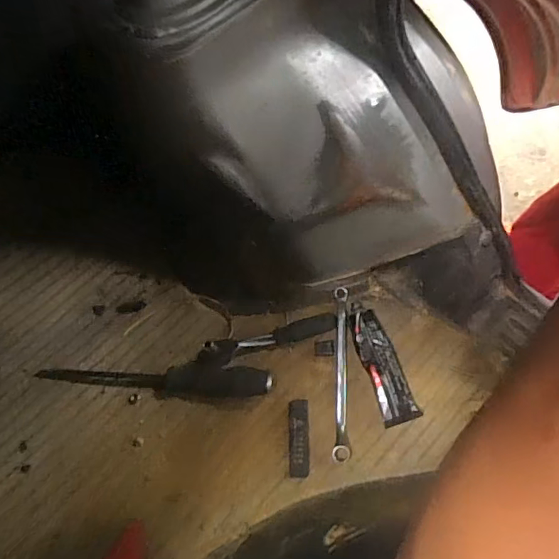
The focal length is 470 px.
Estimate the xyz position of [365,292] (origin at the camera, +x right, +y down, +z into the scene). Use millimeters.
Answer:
(104, 16, 572)

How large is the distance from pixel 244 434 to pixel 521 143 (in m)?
1.538

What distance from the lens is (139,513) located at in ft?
1.618

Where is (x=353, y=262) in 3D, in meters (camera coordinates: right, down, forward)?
(0.088, -0.020, 0.558)

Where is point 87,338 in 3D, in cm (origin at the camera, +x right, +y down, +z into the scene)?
(-22.8, 7.0, 56.2)

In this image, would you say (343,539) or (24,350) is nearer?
(343,539)

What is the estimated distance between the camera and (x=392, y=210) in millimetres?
520

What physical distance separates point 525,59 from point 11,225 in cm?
82.8

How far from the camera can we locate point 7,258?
1.886 ft

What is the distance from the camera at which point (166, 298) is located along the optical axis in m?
0.574

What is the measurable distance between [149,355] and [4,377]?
0.169m

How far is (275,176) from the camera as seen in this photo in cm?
47.6

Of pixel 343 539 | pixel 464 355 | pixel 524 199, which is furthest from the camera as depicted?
pixel 524 199

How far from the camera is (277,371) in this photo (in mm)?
535

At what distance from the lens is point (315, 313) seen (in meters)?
0.561

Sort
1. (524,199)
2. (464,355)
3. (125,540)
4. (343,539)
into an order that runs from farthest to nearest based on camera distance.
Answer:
(524,199)
(464,355)
(125,540)
(343,539)

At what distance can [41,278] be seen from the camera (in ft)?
1.910

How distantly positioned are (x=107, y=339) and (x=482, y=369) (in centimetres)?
43.2

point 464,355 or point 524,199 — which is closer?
point 464,355

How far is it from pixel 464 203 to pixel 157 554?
1.657 ft

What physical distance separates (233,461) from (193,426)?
5.9 cm

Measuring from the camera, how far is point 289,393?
0.527 metres

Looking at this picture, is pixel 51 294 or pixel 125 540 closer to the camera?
pixel 125 540
